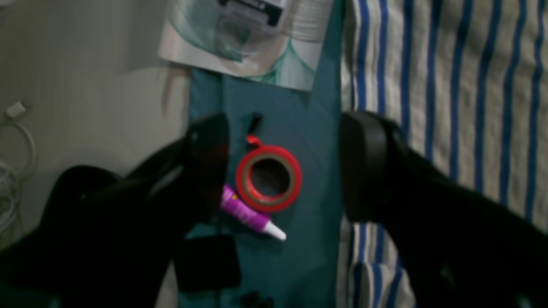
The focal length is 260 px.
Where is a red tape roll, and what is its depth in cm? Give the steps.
Pixel: (267, 203)
Edges: (268, 145), (268, 212)
Size in the image = 212 - 145 = 67 px
Physical size ~ 4.9 cm
Depth = focal length * physical size / size in the image = 260 * 4.9 / 67 = 19.0 cm
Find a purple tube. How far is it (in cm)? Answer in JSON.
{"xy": [254, 219], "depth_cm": 19.3}
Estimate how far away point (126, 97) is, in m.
0.21
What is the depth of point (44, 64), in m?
0.21
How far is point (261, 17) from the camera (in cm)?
17.7
